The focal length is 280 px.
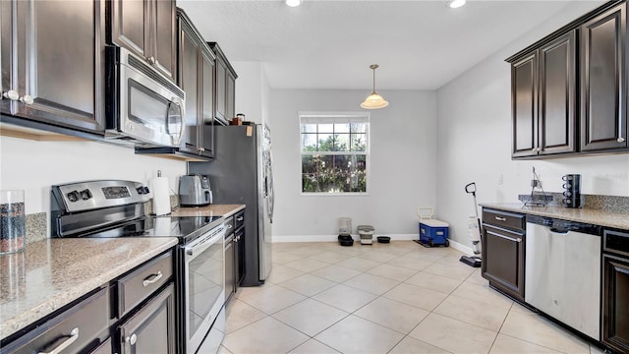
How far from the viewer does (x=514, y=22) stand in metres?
2.96

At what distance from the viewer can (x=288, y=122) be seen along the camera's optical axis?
5.20 m

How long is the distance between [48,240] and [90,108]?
0.69 meters

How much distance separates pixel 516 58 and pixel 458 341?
285cm

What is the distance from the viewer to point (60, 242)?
130 cm

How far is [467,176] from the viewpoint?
4.35 m

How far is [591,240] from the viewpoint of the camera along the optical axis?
1956 mm

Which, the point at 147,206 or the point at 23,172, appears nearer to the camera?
the point at 23,172

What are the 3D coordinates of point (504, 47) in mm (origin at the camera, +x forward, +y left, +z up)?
(3543, -2418, 1643)

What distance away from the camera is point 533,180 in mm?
3094

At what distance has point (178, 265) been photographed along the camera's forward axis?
143cm

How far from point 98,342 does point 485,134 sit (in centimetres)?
450

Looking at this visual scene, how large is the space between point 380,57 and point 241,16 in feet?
6.34

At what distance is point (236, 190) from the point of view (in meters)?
3.03

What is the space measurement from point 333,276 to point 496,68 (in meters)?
3.47

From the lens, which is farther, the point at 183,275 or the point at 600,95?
the point at 600,95

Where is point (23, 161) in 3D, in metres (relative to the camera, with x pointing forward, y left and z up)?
(1.29, 1.34, 0.07)

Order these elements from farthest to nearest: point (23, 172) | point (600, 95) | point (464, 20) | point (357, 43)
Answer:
point (357, 43)
point (464, 20)
point (600, 95)
point (23, 172)

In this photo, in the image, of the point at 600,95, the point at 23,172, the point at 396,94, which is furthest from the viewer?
the point at 396,94

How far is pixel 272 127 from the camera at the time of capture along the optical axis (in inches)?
203

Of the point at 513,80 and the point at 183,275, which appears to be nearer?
the point at 183,275

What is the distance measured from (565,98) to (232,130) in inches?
124

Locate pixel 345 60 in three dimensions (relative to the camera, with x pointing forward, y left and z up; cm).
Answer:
(392, -44, 164)
